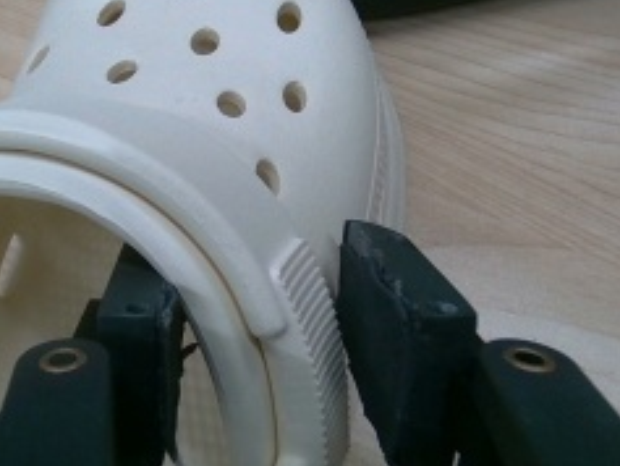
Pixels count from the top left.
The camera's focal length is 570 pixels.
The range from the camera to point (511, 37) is 8.2 inches.
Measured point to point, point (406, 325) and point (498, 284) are 4.2 inches apart.
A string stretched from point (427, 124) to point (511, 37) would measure 1.8 inches.
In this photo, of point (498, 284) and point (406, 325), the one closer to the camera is point (406, 325).
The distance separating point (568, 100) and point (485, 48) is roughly 1.3 inches.
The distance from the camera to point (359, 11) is 8.0 inches.
